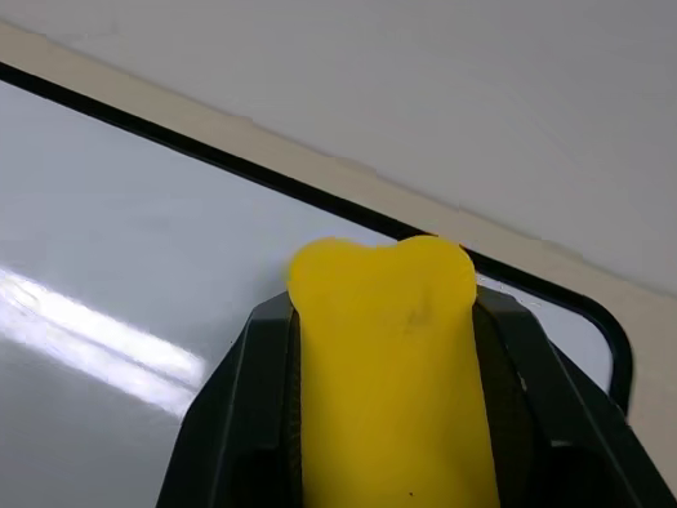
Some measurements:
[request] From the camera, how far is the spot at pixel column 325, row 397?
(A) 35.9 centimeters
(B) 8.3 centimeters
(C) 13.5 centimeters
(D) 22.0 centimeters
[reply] (B) 8.3 centimeters
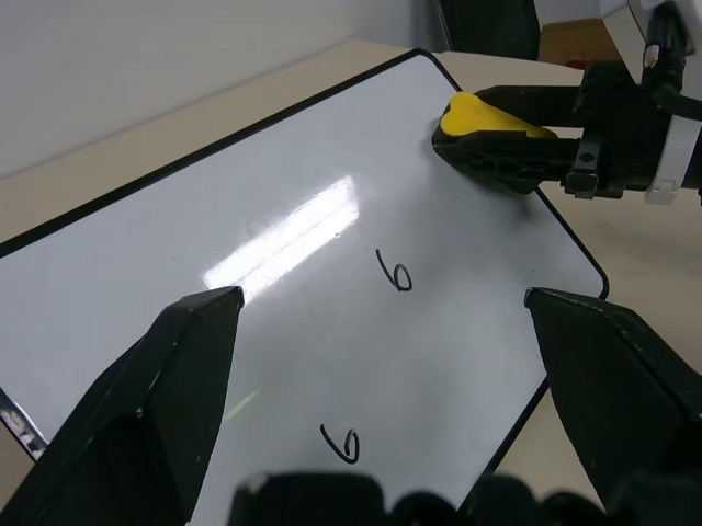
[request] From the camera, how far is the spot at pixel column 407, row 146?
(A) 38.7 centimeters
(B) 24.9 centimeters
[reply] (B) 24.9 centimeters
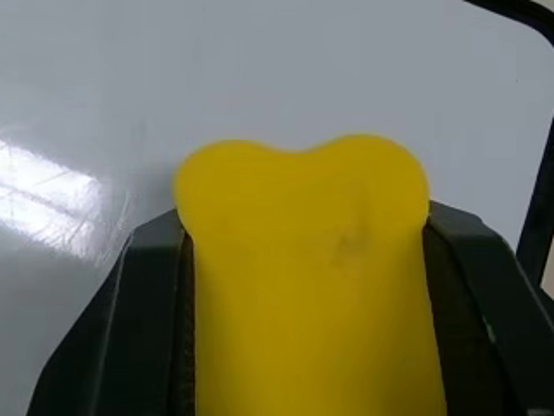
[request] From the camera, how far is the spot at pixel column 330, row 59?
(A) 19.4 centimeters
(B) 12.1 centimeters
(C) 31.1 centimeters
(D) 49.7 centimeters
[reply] (B) 12.1 centimeters
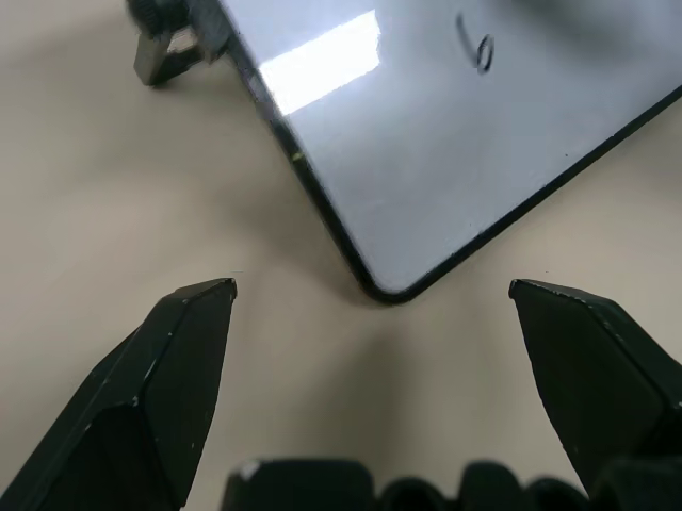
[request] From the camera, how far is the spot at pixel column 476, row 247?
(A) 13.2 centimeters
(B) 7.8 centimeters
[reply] (A) 13.2 centimeters
